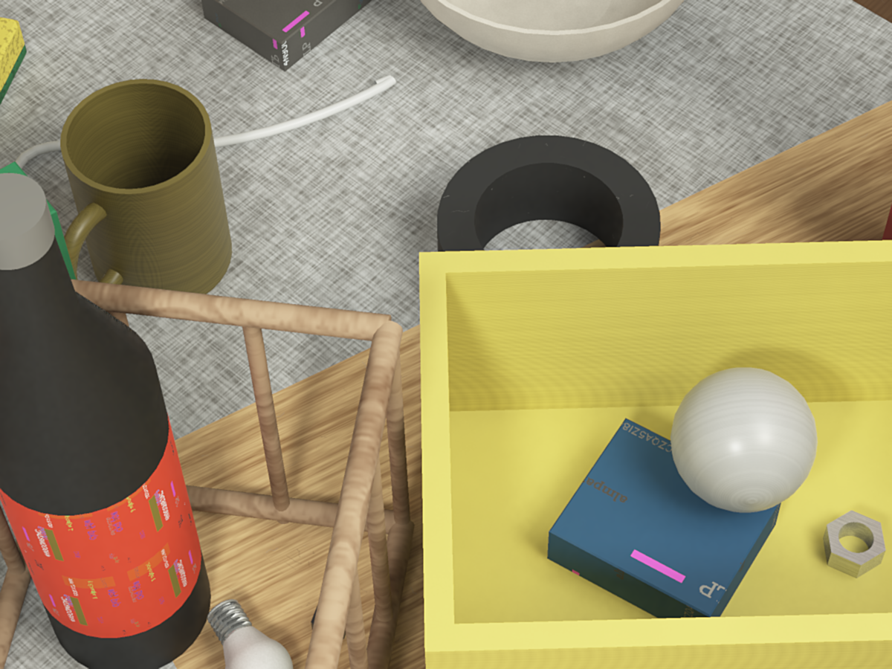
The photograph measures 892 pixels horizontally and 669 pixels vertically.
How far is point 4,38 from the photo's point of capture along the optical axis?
1.102m

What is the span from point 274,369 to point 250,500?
87 mm

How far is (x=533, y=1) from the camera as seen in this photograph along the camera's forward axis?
1.143 meters

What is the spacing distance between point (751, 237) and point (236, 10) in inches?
12.63

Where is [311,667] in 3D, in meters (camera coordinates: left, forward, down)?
(0.049, 0.714, 0.122)

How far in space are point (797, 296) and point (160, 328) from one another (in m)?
0.331

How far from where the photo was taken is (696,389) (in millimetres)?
892

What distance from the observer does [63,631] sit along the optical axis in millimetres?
886

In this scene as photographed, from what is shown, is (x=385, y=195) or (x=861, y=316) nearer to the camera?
(x=861, y=316)

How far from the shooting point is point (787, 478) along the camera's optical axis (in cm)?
87.4

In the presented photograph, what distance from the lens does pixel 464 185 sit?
100.8cm

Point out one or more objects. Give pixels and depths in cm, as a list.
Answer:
- box (655, 532): 90.9 cm
- bulb (245, 640): 88.5 cm

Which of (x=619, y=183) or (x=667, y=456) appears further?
(x=619, y=183)

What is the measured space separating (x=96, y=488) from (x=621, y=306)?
271 millimetres

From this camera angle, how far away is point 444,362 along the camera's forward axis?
858mm

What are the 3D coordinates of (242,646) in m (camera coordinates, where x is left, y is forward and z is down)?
(0.092, 0.882, 0.141)

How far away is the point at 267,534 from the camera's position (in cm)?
94.7

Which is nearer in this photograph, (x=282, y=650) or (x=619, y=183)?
(x=282, y=650)
